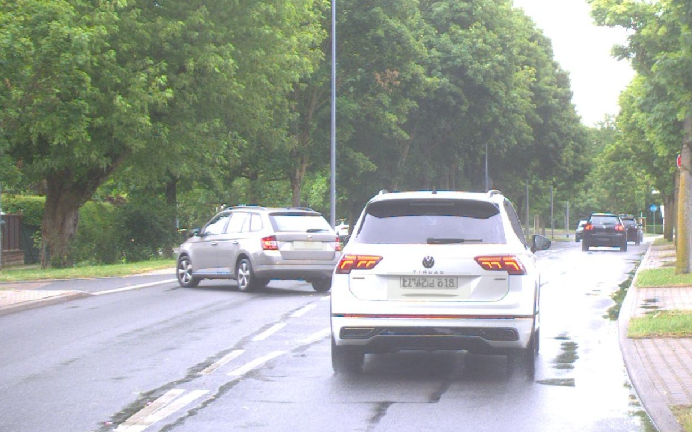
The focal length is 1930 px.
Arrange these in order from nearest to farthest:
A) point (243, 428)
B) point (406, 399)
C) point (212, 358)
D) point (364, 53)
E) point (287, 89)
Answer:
point (243, 428) → point (406, 399) → point (212, 358) → point (287, 89) → point (364, 53)

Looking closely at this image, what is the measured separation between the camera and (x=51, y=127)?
51.1 m

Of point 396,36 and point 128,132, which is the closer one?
point 128,132

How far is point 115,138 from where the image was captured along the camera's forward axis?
50.8 metres

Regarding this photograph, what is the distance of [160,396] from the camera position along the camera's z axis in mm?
14947

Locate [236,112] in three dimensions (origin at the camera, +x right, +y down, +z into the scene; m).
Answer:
(-3.16, -2.98, 56.05)

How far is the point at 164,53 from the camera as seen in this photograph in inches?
1966

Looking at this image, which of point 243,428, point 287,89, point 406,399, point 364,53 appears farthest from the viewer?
point 364,53

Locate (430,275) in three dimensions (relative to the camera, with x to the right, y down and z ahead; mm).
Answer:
(700, 489, 16026)

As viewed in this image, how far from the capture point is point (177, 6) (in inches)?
2120

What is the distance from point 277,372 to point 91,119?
28.8 metres

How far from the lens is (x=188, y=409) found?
1389 centimetres

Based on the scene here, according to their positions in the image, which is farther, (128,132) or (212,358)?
(128,132)

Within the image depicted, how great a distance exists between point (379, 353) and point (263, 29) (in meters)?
38.8

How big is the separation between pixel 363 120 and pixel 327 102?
3.39 meters

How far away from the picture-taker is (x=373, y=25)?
2507 inches

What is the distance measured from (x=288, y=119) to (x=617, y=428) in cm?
4740

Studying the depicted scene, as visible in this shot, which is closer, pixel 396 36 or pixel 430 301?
pixel 430 301

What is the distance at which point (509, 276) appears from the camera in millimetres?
16014

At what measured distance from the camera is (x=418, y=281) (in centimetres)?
1608

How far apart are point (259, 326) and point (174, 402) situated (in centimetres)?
881

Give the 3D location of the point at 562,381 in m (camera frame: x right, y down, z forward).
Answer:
(1.79, 1.37, 15.97)

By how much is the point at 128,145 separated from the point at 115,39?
659cm
